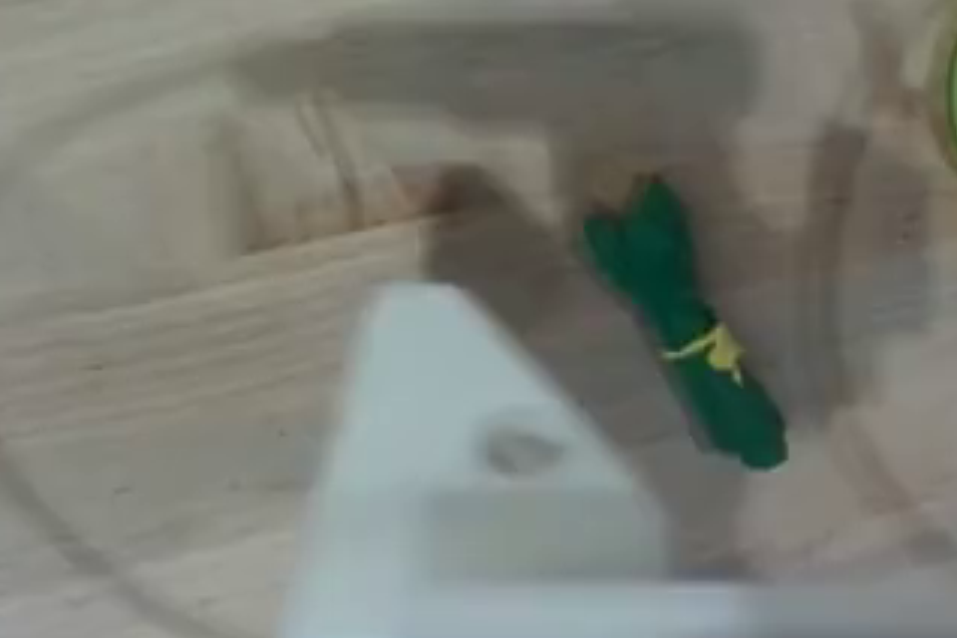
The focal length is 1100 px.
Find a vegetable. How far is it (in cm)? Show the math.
Pixel: (687, 329)
Endpoints: (623, 205), (755, 469)
Size in the image = √((755 − 623)² + (469 − 205)²) = 295 px
Actual size ≈ 10.3 cm
Distance from the camera = focal length × actual size ÷ size in the image = 1100 × 10.3 ÷ 295 = 38.4 cm
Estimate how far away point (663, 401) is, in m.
0.380
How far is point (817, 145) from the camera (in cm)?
39.7
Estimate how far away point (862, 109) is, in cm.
40.1
